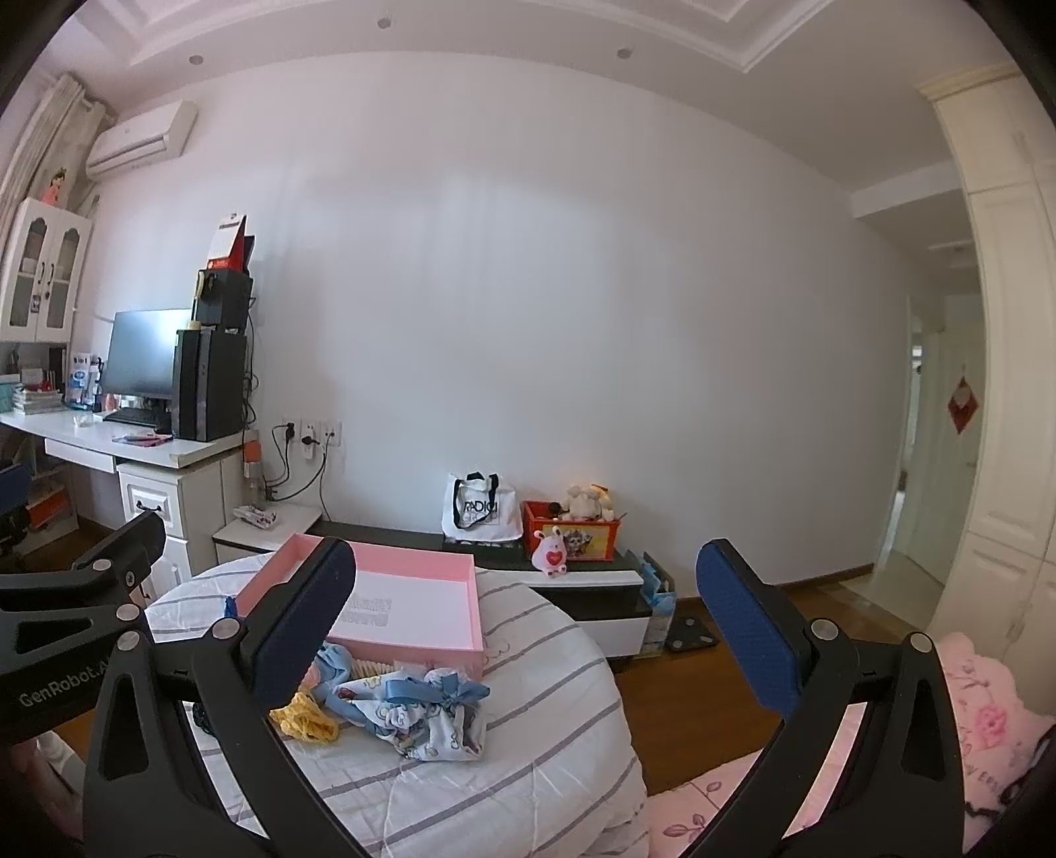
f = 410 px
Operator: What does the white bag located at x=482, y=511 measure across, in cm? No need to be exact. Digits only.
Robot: 28
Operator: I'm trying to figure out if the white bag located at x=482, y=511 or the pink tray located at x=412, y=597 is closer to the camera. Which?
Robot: pink tray
